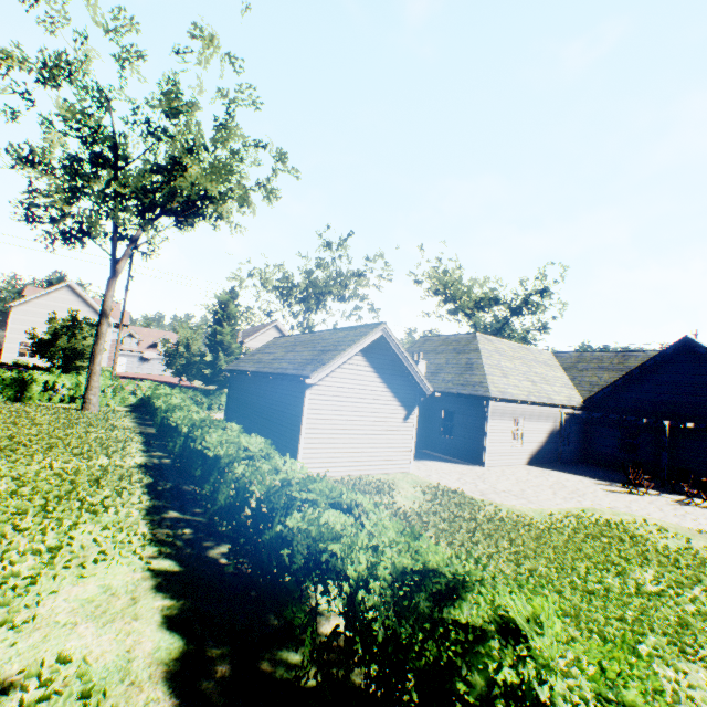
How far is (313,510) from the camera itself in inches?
174

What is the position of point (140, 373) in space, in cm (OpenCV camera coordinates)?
(-3418, 328, 5681)

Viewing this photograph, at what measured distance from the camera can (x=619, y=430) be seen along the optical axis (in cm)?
2125

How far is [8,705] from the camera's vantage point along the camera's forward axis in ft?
10.3

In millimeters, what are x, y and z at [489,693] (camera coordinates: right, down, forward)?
(813, 2023, 2105)

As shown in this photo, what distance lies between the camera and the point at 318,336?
1656cm

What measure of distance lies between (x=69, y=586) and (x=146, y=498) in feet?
11.8

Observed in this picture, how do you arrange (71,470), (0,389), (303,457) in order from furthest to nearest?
(0,389) > (303,457) > (71,470)

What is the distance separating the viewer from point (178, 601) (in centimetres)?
488

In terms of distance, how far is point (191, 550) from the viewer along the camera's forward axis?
6285 millimetres

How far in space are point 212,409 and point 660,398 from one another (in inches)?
1205

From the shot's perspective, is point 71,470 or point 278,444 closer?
point 71,470

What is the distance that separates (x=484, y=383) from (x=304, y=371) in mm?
10626

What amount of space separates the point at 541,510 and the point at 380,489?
5.14m

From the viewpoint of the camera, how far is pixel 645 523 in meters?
10.9

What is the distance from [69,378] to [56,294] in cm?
2962

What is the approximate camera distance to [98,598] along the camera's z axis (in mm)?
4652

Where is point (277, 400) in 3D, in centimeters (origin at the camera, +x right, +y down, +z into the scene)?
(-301, 187, 1405)

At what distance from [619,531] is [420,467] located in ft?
23.9

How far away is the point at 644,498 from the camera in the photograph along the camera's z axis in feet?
47.0

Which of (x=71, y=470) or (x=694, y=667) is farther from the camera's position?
(x=71, y=470)

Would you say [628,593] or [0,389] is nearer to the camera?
[628,593]

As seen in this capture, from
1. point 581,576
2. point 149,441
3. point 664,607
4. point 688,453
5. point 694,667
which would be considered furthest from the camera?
point 688,453
